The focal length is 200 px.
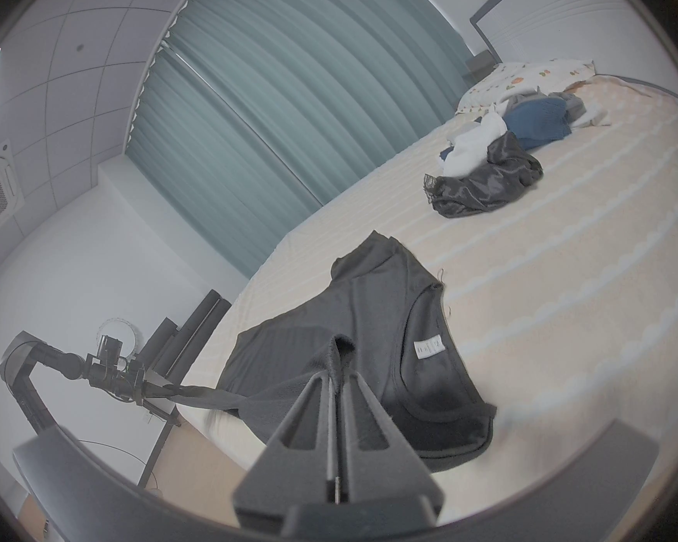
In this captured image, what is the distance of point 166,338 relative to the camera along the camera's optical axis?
1649 mm

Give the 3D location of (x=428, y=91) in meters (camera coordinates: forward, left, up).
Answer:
(1.060, -0.648, 1.266)

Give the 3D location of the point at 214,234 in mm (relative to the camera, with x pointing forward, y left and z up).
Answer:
(2217, 1549, 455)

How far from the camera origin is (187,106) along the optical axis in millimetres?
1262

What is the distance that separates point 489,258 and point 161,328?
2.614 m

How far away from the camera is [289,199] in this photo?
1798mm

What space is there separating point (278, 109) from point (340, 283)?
1642 millimetres

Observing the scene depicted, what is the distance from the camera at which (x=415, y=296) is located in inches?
10.28

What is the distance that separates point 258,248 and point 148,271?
4.513 feet

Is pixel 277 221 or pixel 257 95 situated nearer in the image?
pixel 257 95

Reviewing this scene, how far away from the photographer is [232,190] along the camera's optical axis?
182.4 centimetres

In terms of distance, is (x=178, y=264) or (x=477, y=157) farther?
(x=178, y=264)

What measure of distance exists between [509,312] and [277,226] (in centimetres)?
209.0

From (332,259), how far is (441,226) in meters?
0.331

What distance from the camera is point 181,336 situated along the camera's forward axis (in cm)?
175.2

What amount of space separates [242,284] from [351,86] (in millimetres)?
2505

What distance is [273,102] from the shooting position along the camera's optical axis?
49.42 inches

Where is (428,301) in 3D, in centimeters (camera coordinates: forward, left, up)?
(24.8, -11.7, -3.9)

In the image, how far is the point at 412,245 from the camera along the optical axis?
367 mm

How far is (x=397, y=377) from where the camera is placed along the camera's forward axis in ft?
0.649

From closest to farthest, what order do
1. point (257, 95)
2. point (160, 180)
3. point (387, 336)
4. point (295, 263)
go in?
point (387, 336), point (295, 263), point (257, 95), point (160, 180)

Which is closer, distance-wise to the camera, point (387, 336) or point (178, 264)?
point (387, 336)

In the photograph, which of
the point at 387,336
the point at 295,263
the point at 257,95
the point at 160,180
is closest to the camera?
the point at 387,336
